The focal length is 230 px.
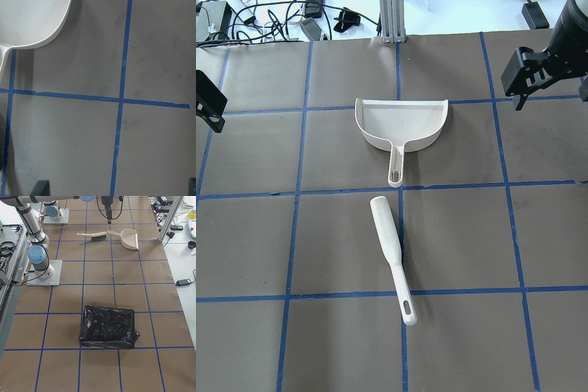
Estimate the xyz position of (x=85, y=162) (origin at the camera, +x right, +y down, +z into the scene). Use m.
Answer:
(-0.027, 0.145, 0.508)

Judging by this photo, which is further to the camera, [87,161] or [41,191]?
[87,161]

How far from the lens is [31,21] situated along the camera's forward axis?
504 mm

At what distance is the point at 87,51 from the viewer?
1.650ft

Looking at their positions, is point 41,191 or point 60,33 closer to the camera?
point 41,191

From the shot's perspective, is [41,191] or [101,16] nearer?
[41,191]

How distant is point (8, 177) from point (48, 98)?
20.0 cm

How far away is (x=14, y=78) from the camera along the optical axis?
1.660 ft

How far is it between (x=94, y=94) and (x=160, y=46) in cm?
18.1

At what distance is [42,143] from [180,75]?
34.5 cm

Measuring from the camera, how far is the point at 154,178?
50.7 centimetres

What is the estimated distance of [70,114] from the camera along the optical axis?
506mm

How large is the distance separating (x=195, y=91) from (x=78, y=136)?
0.28m

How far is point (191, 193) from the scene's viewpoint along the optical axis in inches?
5.48

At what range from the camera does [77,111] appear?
19.92 inches

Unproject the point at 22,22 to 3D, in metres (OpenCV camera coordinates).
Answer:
(-0.165, -0.165, 0.504)

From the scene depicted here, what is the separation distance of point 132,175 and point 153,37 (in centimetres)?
31.2

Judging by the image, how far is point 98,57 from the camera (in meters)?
0.50

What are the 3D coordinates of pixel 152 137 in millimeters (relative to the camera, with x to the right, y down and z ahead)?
(122, 88, 505)

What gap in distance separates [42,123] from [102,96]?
0.15 meters

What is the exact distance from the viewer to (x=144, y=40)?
0.50 m
